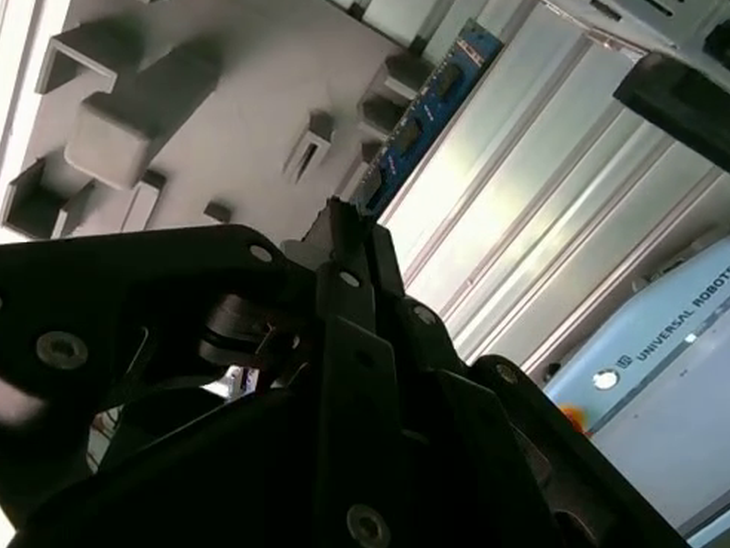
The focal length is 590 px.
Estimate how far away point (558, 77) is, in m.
0.331
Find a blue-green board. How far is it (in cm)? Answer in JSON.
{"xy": [431, 104], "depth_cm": 15.7}
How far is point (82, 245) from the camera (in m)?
0.095
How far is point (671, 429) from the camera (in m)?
0.431
